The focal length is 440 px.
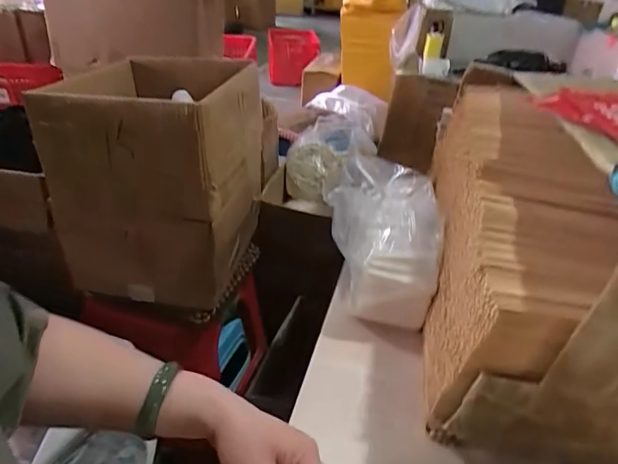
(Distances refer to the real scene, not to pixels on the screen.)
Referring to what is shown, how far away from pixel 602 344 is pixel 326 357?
324 mm

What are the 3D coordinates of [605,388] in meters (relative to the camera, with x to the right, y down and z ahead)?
(0.250, 0.132, 0.375)

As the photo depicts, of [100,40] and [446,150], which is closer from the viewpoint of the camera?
[446,150]

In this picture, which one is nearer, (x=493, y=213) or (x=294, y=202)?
(x=493, y=213)

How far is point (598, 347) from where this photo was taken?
353mm

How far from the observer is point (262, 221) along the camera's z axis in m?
1.091

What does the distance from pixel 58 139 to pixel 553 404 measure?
2.450 ft

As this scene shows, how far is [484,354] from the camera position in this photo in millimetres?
394

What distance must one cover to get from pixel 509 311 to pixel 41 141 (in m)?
0.711

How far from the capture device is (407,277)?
57.9 cm

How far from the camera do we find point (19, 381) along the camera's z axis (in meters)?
0.338

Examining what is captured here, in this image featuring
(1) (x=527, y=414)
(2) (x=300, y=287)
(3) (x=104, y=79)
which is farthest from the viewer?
(3) (x=104, y=79)

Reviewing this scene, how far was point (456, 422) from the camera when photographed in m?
0.445

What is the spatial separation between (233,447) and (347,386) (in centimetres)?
22.0

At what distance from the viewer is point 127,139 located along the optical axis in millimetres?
659

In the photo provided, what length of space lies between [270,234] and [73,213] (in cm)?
47.0

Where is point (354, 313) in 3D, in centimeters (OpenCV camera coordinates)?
(6.3, 11.4, 61.6)

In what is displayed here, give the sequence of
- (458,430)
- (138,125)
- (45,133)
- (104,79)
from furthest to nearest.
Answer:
(104,79), (45,133), (138,125), (458,430)

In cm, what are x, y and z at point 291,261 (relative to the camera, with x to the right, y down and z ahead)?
(-4.5, 7.5, 112.3)

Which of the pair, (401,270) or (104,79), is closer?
(401,270)

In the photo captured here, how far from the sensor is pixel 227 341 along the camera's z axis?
1.098 meters

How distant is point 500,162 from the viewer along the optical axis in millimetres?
548

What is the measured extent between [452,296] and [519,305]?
0.132m
